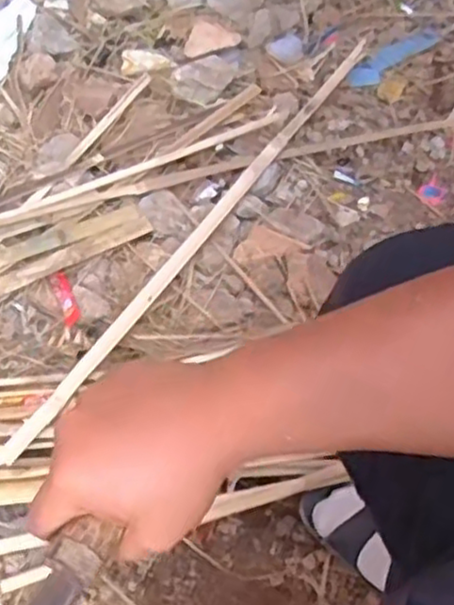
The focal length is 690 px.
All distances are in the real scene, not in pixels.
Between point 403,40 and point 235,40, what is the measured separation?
0.886 ft

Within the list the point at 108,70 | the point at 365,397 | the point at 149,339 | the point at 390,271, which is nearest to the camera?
the point at 365,397

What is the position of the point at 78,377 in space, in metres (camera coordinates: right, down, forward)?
(-0.174, 0.086, 0.824)

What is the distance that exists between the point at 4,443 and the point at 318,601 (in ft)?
1.236

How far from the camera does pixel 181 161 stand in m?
0.968

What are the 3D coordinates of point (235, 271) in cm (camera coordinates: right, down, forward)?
(1.0, -4.1, 90.0)

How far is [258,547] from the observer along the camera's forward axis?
779 millimetres

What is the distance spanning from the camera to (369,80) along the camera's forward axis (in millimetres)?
1045

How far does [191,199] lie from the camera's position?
961mm

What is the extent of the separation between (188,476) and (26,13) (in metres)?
1.027

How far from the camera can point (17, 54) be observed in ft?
3.607

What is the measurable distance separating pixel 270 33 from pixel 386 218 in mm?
354

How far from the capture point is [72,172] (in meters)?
0.959

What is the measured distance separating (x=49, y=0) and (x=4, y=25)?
0.297 feet

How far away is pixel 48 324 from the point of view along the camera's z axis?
35.62 inches

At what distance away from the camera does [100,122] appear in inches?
39.55

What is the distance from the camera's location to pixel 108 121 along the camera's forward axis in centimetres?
101.2

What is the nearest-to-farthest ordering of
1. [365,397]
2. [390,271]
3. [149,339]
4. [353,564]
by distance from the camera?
[365,397], [390,271], [353,564], [149,339]

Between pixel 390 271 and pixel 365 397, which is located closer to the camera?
pixel 365 397

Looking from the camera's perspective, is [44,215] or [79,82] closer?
[44,215]

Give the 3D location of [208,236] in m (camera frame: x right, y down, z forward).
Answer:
(-0.025, -0.089, 0.916)

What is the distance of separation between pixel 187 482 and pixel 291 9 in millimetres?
915

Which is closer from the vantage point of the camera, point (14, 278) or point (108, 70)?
point (14, 278)
